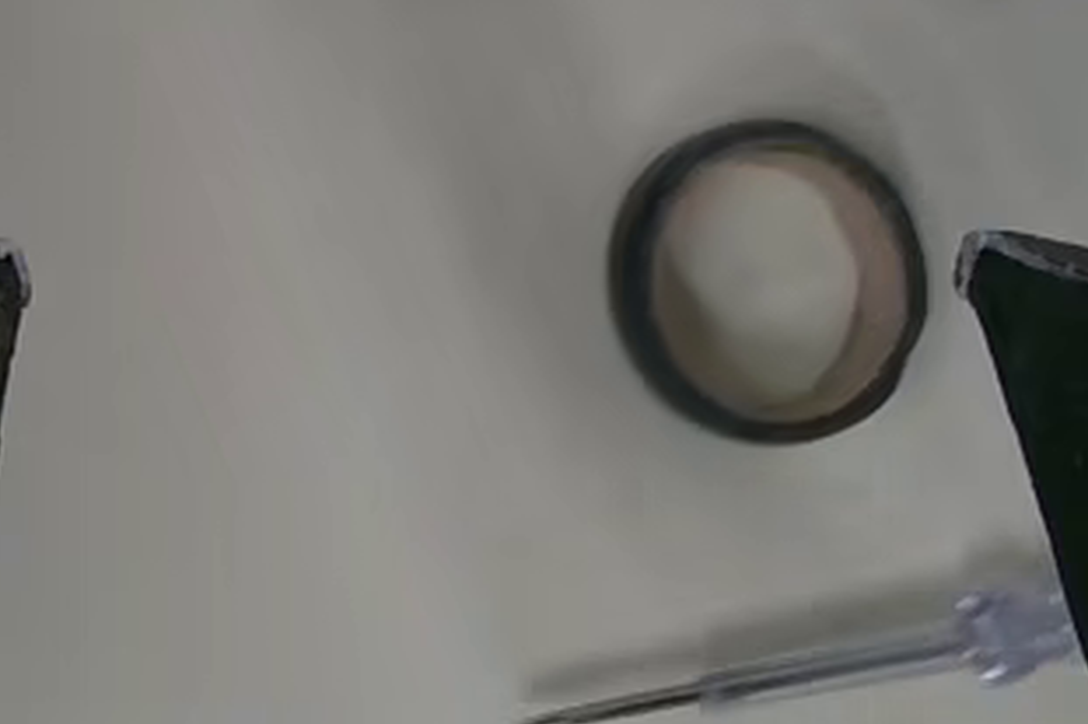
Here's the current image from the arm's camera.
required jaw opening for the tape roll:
0.045 m
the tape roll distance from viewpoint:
0.185 m
